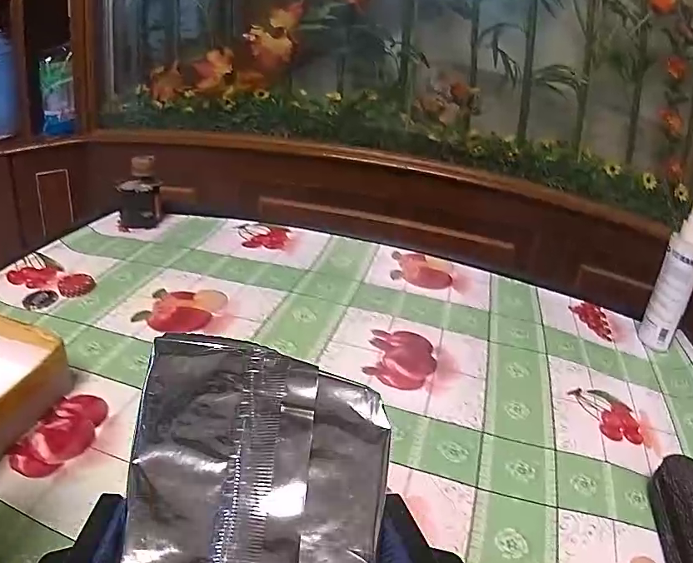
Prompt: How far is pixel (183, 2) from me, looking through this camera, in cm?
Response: 122.5

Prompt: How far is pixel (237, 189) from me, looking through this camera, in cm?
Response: 134.1

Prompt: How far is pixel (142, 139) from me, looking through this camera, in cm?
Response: 131.4

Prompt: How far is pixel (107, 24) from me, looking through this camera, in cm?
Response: 127.3

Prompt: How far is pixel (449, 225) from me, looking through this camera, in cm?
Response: 127.6

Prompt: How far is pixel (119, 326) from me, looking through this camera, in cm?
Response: 42.2

